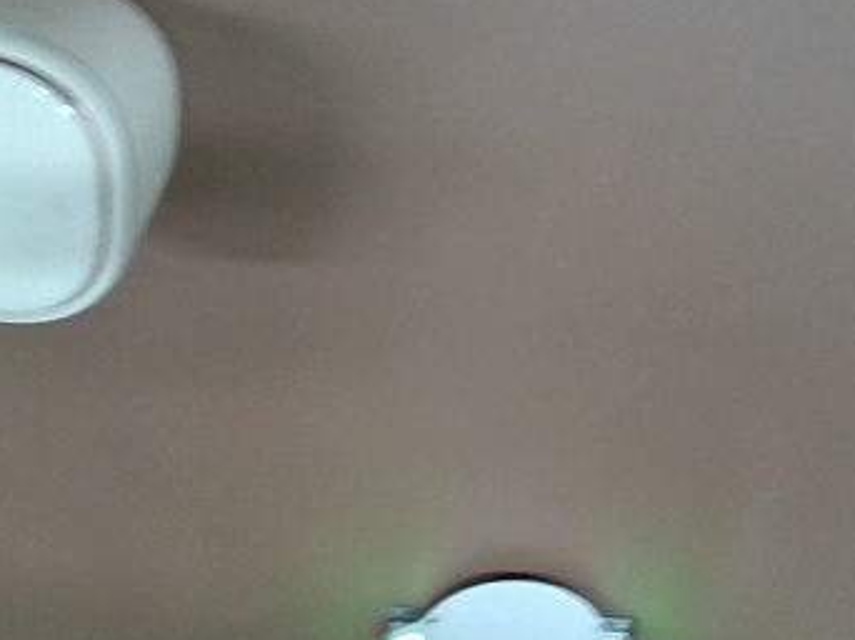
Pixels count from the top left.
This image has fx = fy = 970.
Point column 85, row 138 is 13.7 cm above the work surface.
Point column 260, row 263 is 0.0 cm above the work surface.
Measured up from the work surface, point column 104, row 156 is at 13.7 cm.
